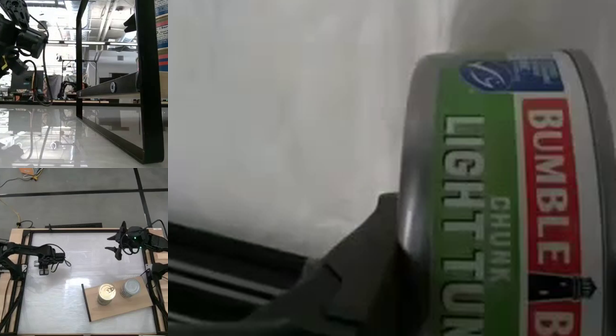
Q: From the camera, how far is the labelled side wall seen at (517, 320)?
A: About 7.6 cm from the camera.
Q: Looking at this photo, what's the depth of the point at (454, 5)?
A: Its depth is about 14.9 cm.
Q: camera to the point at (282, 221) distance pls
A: The camera is 22.8 cm from the point at (282, 221).
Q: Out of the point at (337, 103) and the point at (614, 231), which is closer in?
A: That's the point at (614, 231).
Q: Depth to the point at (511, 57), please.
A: 9.8 cm or so.
